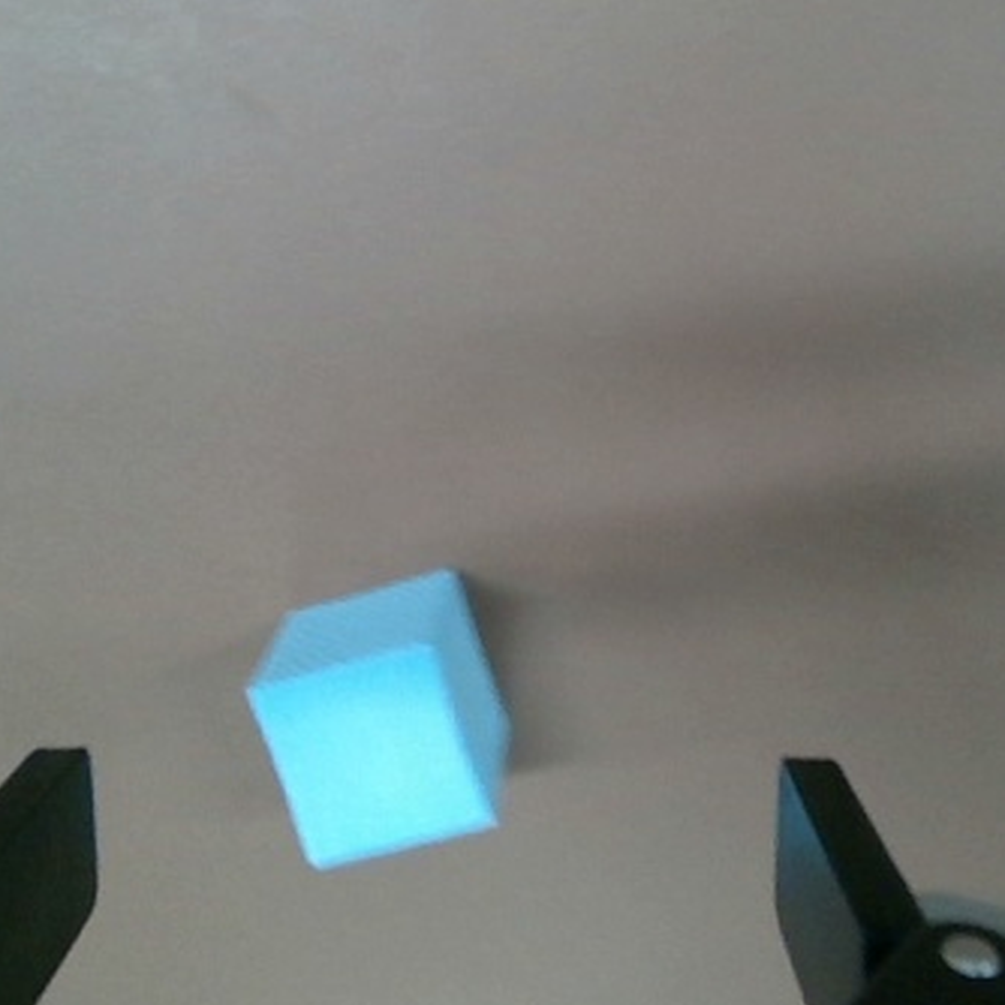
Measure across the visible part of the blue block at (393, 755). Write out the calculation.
True span ~ 8.2 cm
Endpoints: (342, 600), (422, 842)
Span in pixels = sqrt((422 - 342)**2 + (842 - 600)**2) = 255 px
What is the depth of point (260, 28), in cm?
36.3
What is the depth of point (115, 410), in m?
0.390
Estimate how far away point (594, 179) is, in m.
0.368
